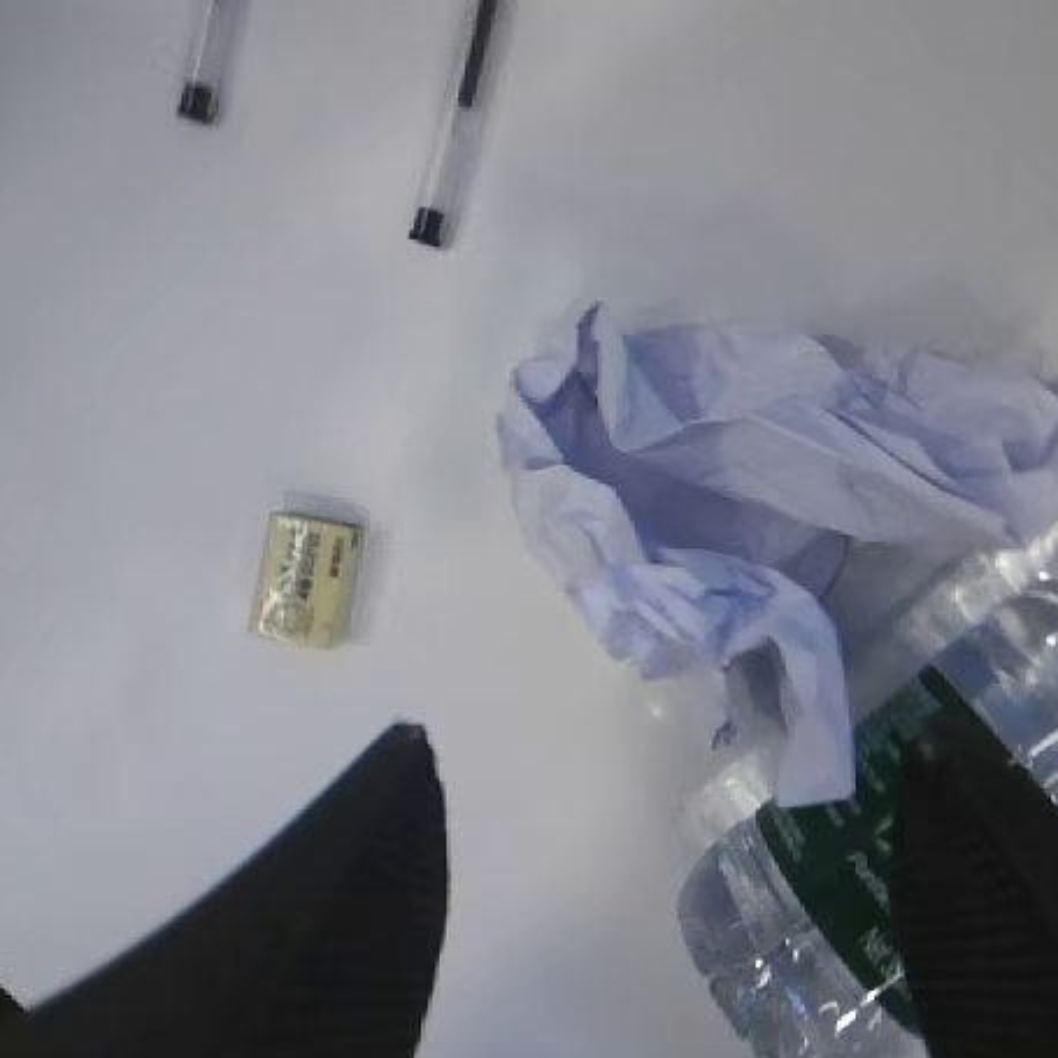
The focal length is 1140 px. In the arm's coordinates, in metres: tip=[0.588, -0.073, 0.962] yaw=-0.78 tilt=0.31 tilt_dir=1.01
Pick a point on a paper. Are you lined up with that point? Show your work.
Paper: pixel (696, 466)
Going straight down, the gripper lands at: (681, 613)
Gap right in the picture ≈ 0.002 m
Gap up in the picture ≈ 0.018 m
Picture right, in the arm's axes = (cos(yaw), sin(yaw)) = (cos(-0.78), sin(-0.78)) = (0.711, -0.703)
Picture up, in the arm's axes = (-sin(yaw), cos(yaw)) = (0.703, 0.711)
Move = gap right × picture right + gap up × picture up = 0.002 × (0.711, -0.703) + 0.018 × (0.703, 0.711) = (0.014, 0.011) m
Target = tip + move = (0.588, -0.073) + (0.014, 0.011) = (0.602, -0.062) m
Distance to move = √(0.014² + 0.011²) = 0.018 m
Lined up (within 0.02 m)? 0.018 < 0.02, so yes
